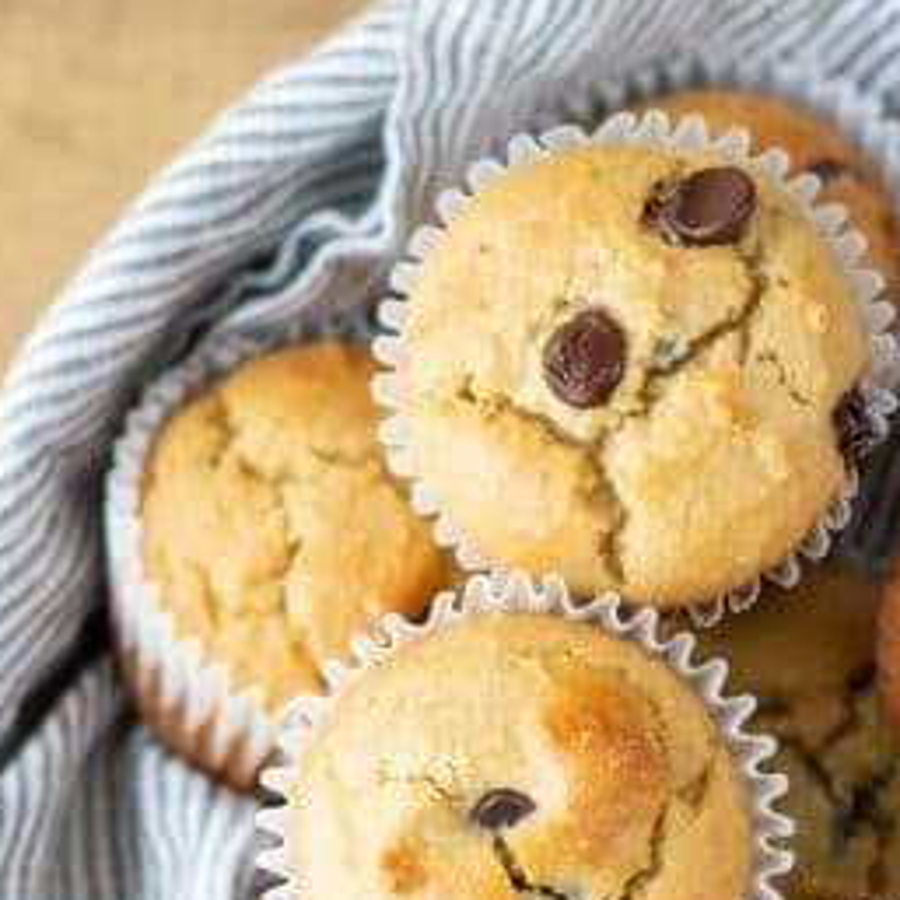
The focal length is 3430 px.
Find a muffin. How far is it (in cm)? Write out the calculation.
Position in the image: (635, 372)
Endpoints: (404, 320), (877, 428)
Size in pixels = √((877 − 404)² + (428 − 320)²) = 485 px
Physical size ≈ 6.5 cm
Depth = focal length × physical size / size in pixels = 3430 × 6.5 / 485 = 46.0 cm
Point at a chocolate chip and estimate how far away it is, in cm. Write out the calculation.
Position in the image: (702, 208)
Endpoints: (642, 218), (754, 197)
Size in pixels = √((754 − 642)² + (218 − 197)²) = 114 px
Physical size ≈ 1.5 cm
Depth = focal length × physical size / size in pixels = 3430 × 1.5 / 114 = 45.1 cm
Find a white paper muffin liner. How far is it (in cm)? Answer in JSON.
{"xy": [733, 737], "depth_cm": 46.9}
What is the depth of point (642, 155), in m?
0.468
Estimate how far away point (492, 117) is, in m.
0.505
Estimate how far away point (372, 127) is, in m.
0.506
